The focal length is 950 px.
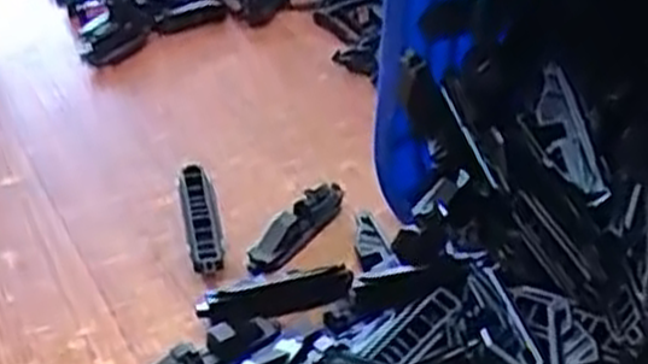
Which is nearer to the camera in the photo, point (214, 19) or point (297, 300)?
point (297, 300)

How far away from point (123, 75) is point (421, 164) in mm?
255

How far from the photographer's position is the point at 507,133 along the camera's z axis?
1.520 feet

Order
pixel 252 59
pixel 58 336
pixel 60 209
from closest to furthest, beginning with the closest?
pixel 58 336 < pixel 60 209 < pixel 252 59

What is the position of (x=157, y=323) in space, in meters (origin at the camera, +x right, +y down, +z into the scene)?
(-0.085, 0.072, 0.479)

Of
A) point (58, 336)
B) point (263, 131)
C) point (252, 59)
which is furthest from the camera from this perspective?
point (252, 59)

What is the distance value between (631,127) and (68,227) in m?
0.302

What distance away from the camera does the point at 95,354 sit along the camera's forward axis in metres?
0.458

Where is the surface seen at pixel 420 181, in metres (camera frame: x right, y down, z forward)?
(0.053, 0.000, 0.526)

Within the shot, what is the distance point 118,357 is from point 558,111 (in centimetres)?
23.8

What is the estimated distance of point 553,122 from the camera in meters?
0.432

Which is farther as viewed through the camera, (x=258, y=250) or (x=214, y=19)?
(x=214, y=19)

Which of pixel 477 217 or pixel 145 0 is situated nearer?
pixel 477 217

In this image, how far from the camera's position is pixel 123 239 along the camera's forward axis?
527mm

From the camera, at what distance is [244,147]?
0.604m

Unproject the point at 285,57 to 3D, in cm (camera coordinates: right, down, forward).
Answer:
(-2.8, -9.0, 69.2)

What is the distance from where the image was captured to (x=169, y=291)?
0.495 metres

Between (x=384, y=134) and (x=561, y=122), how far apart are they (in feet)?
0.371

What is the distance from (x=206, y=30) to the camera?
722mm

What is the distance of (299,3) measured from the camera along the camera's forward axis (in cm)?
74.2

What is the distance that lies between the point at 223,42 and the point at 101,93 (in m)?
0.103

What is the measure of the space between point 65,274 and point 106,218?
0.048 m

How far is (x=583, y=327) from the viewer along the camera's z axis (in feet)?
1.242
